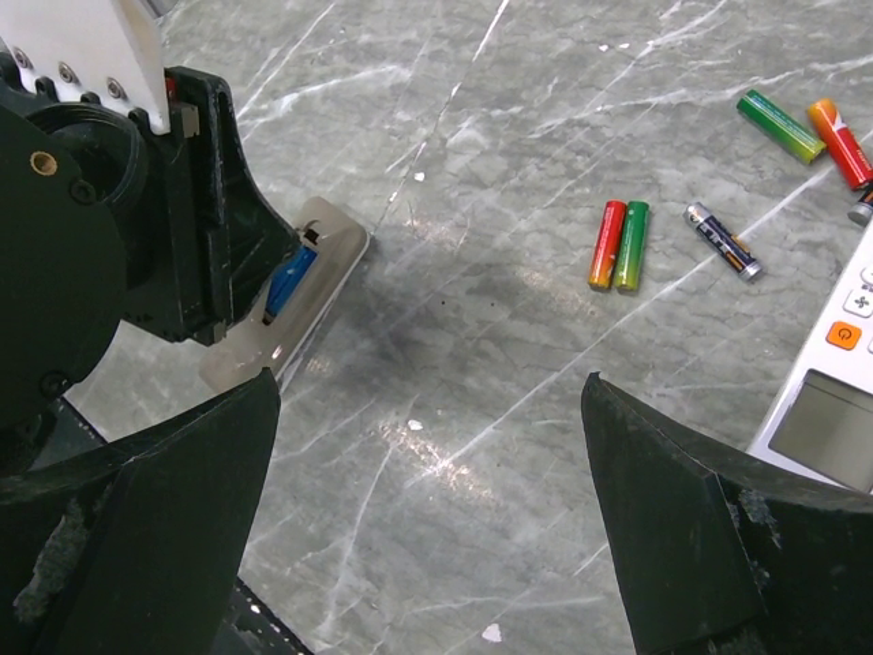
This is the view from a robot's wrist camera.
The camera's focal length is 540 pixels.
Sliding the wider white remote at (825, 411) over to the batteries at (611, 246) would move it in the image in this vertical direction: up.
In this photo, the way the batteries at (611, 246) must go, left or right, to reach the wider white remote at (825, 411) is right.
